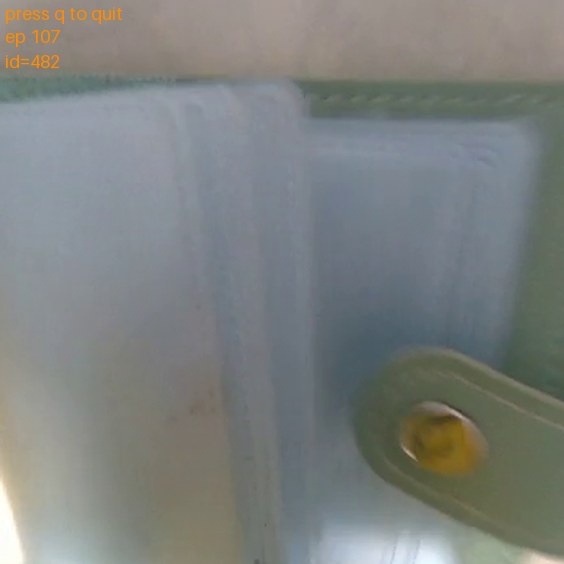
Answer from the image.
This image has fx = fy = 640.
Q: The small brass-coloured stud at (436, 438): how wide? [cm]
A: 1.2 cm
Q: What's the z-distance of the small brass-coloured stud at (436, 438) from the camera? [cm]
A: 9.0 cm
